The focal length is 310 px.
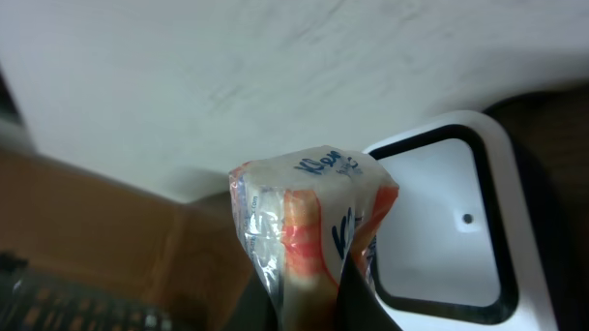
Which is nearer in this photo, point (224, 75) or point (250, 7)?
point (250, 7)

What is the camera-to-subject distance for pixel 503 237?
0.401ft

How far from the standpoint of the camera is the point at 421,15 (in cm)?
16.9

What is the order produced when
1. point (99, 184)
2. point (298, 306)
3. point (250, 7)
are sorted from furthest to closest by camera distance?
point (99, 184), point (250, 7), point (298, 306)

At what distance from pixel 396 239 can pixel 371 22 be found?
123 millimetres

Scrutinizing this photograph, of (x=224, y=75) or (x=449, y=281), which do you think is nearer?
(x=449, y=281)

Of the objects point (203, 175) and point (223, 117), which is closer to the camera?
point (223, 117)

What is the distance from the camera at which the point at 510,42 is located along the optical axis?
17.0cm

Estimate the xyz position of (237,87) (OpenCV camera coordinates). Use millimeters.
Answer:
(-50, -69, 276)

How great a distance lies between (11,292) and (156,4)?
371mm

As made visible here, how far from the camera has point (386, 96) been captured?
0.238 metres

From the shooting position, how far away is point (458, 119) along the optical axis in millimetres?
143

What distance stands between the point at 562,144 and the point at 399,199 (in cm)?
11.1

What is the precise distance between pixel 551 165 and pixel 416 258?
108mm

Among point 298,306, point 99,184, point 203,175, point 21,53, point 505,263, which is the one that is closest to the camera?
point 298,306

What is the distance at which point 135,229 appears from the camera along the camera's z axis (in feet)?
2.677

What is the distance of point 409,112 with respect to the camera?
0.249 m

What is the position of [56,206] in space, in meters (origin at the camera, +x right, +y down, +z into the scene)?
(-0.567, 0.098, 0.743)

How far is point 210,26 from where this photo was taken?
21.5cm

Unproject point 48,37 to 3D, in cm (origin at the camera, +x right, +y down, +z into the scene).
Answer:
(-22.2, -11.6, 28.0)

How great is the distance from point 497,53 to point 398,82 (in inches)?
2.40

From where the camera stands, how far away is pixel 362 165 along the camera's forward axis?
8.9 centimetres

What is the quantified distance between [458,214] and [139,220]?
2.778 feet
